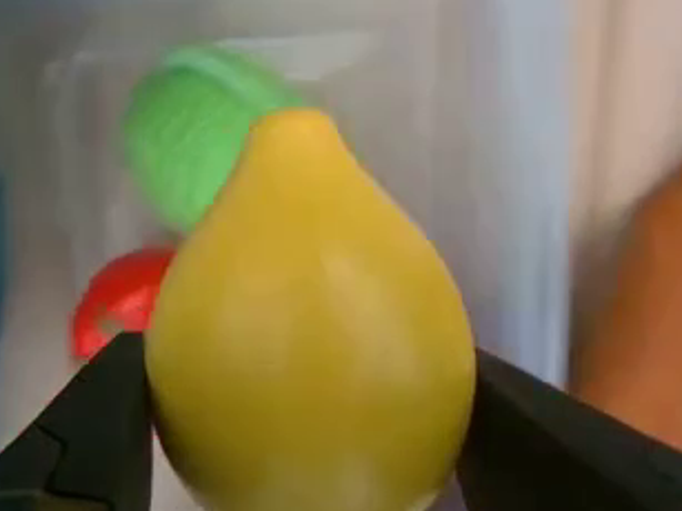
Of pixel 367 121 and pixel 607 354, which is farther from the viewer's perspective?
pixel 367 121

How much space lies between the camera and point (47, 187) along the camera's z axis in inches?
9.43

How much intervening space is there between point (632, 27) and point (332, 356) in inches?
7.25

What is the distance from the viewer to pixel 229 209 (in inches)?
3.66

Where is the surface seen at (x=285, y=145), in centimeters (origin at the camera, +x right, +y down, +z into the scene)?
(-0.7, -1.4, 9.3)

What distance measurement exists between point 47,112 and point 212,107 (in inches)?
3.07

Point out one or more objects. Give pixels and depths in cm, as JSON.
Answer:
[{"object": "yellow lemon", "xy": [309, 354], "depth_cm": 8.5}, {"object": "tupperware", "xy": [516, 116], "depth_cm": 17.5}]

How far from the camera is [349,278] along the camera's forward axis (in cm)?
8.7

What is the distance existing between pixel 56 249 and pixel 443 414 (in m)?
0.19

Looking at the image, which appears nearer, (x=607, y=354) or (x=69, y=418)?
(x=69, y=418)

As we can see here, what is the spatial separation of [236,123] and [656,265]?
0.418 feet

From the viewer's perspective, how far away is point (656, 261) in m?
0.22

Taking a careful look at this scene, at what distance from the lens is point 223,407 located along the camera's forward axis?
0.287 feet

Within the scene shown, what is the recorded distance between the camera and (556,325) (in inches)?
6.97

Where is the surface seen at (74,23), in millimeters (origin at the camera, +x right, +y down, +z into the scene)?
(-88, -77, 227)

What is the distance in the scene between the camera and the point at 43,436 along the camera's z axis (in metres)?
0.07

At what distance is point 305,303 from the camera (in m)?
0.09

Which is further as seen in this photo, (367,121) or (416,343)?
(367,121)
